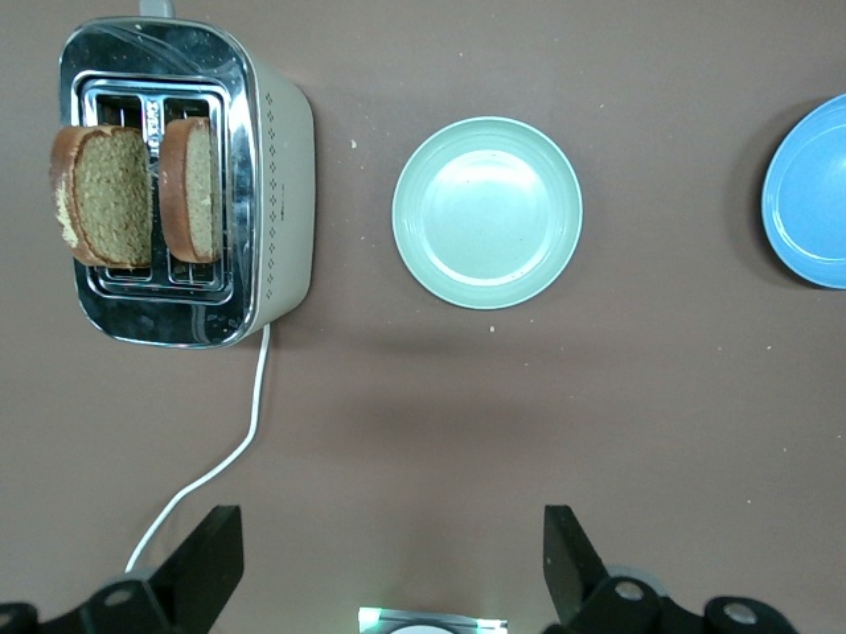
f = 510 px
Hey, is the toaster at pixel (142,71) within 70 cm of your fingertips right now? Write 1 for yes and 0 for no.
1

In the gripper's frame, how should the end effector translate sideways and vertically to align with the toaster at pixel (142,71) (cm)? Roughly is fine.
Move the gripper 20 cm to the left and 23 cm up.

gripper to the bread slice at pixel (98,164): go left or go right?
Left, judging by the image.

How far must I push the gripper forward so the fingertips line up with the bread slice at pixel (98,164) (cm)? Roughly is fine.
That'd be 21 cm.

